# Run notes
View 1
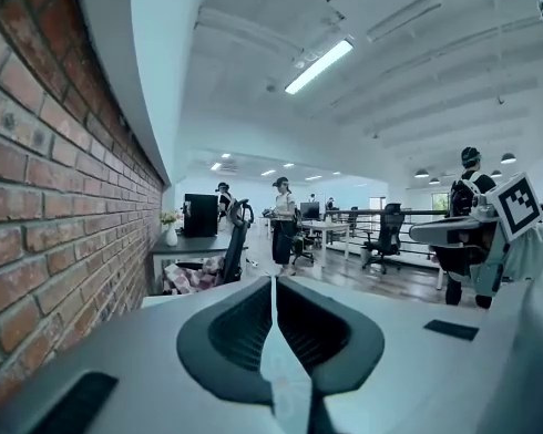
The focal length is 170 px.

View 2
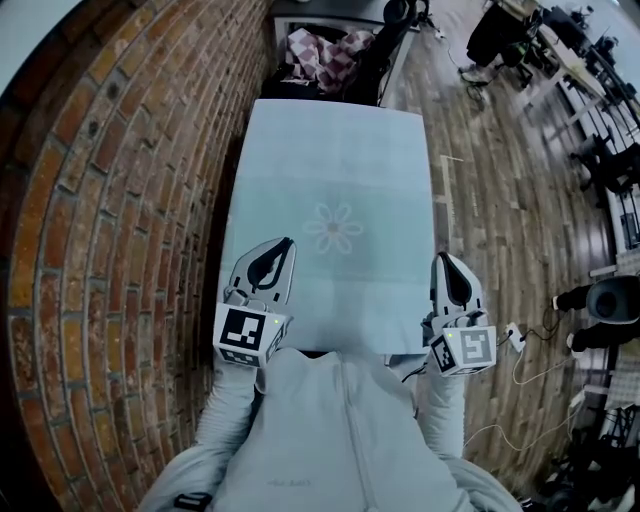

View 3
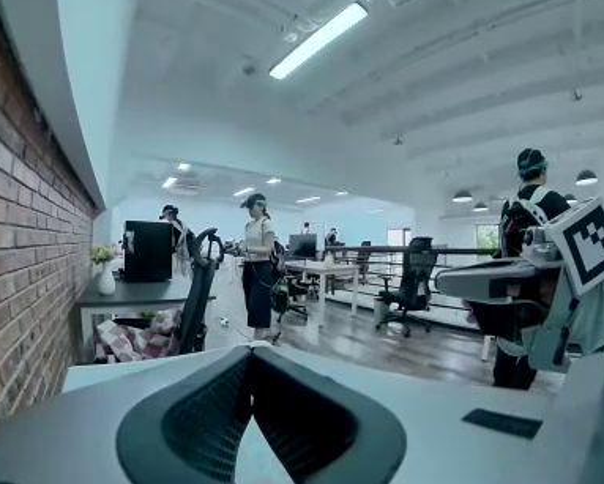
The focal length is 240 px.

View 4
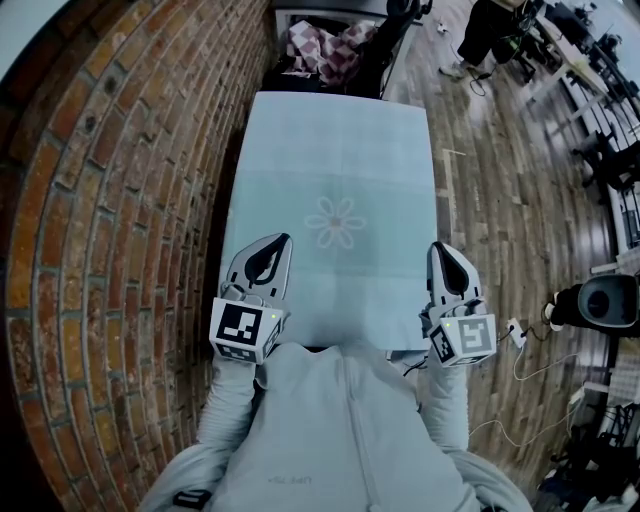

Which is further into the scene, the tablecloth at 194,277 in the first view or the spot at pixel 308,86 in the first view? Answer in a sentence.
Comparing how far the tablecloth at 194,277 in the first view and the spot at pixel 308,86 in the first view are from the camera, the farther is the spot at pixel 308,86 in the first view.

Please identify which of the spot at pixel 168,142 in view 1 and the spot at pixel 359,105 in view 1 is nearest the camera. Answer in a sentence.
Of the spot at pixel 168,142 in view 1 and the spot at pixel 359,105 in view 1, the one in front from the camera's view is the spot at pixel 168,142 in view 1.

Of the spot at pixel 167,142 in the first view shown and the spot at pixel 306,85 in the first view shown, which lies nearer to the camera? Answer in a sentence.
Weighing the spot at pixel 167,142 in the first view shown against the spot at pixel 306,85 in the first view shown for camera distance, the nearer is the spot at pixel 167,142 in the first view shown.

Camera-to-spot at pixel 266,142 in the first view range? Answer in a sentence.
The camera sees the spot at pixel 266,142 in the first view at a depth of 3.07 metres.

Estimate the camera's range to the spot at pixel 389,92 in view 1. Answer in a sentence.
From the lens, the spot at pixel 389,92 in view 1 is about 2.39 metres away.

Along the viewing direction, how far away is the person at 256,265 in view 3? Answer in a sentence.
The person at 256,265 in view 3 has a depth from the camera of 2.13 metres.

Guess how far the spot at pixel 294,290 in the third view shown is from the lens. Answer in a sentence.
The camera sees the spot at pixel 294,290 in the third view shown at a depth of 3.38 metres.

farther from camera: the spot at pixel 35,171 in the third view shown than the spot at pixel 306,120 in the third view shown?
No.

